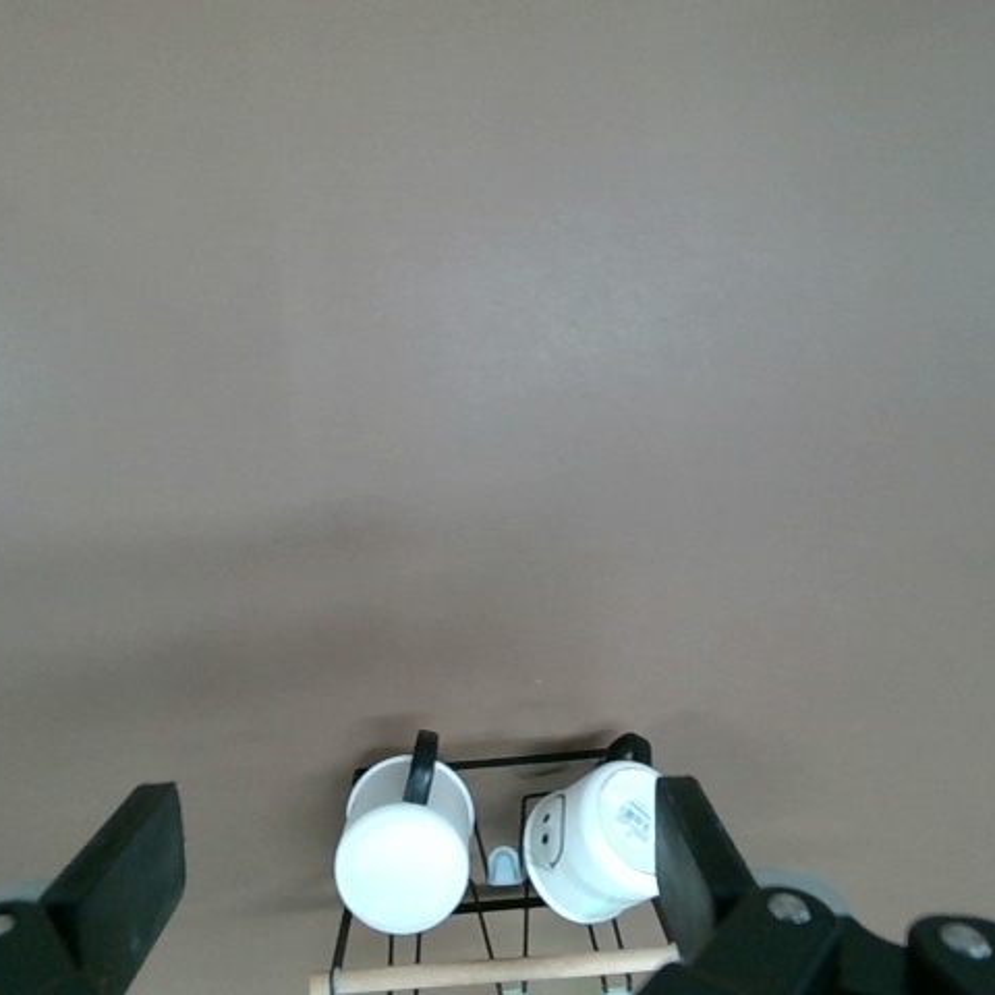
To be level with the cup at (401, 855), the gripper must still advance 32.5 centimeters.
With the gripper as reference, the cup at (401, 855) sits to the left.
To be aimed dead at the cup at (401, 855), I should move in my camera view down.
